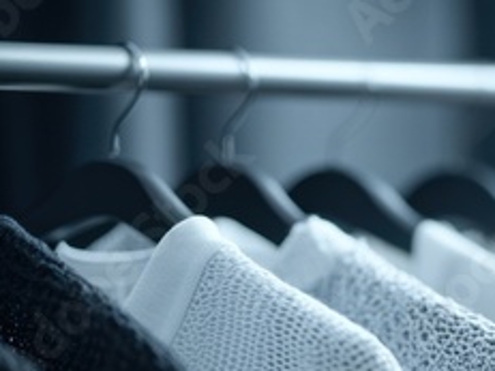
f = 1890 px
**Question:** How far into the scene is the clothes hanger at [110, 187], counting from the camera (inches)? Digits only.
**Answer:** 44.9

